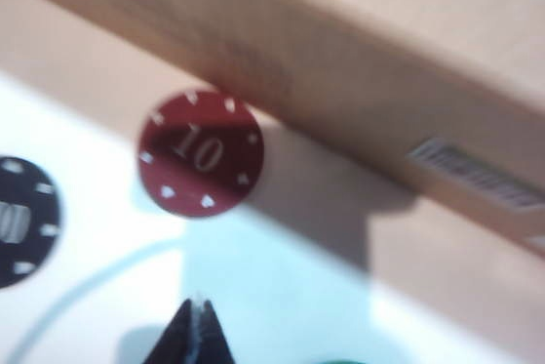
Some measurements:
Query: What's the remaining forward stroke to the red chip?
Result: Looks like 4.7 centimeters.
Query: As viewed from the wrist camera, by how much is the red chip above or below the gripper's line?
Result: Looks like 0.7 centimeters up.
